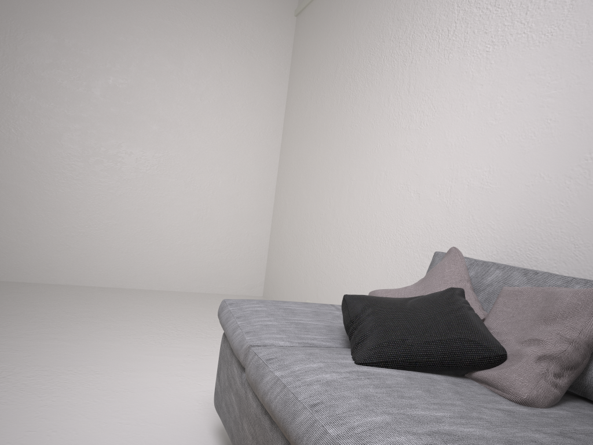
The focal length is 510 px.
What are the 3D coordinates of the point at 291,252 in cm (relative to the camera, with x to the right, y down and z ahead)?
(-23, 27, 465)

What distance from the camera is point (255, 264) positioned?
5.27 metres

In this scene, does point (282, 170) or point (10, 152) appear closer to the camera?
point (10, 152)

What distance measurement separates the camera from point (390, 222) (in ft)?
10.1

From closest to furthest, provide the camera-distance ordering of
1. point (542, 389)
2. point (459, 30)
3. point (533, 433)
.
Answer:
point (533, 433) < point (542, 389) < point (459, 30)

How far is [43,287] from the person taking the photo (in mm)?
4380

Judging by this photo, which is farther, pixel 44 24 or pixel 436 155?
pixel 44 24

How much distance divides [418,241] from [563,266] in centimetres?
96

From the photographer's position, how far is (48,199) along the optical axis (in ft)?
14.9

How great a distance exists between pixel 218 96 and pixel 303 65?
89 centimetres

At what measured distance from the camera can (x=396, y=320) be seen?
4.75 ft

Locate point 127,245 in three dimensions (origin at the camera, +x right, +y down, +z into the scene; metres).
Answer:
(-1.78, 0.21, 4.80)

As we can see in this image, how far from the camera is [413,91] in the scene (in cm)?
301

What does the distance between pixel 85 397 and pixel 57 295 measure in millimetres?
2303

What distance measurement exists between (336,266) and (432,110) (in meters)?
1.40

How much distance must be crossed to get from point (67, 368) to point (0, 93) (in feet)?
10.00

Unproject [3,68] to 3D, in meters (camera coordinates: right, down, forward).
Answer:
(-2.67, -1.31, 4.36)

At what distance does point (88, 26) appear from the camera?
4.59 m

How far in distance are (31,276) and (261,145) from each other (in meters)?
2.43

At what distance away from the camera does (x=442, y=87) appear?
108 inches

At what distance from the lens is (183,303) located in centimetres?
441

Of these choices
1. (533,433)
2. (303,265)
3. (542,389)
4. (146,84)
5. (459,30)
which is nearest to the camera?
(533,433)

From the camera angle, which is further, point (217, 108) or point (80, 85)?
point (217, 108)
